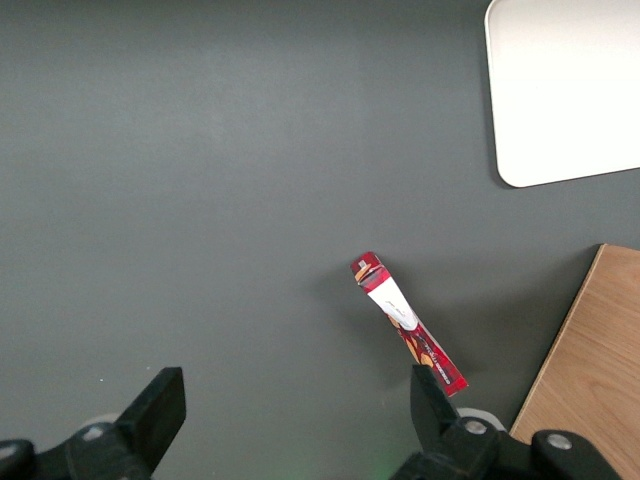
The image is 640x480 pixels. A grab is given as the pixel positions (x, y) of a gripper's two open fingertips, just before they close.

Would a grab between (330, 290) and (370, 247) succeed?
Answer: No

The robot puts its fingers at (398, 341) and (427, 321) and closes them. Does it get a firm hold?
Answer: Yes

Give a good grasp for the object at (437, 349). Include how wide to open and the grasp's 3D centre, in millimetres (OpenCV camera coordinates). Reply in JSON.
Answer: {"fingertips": [[395, 335], [425, 317]], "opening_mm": 50, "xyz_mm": [121, 113, 538]}

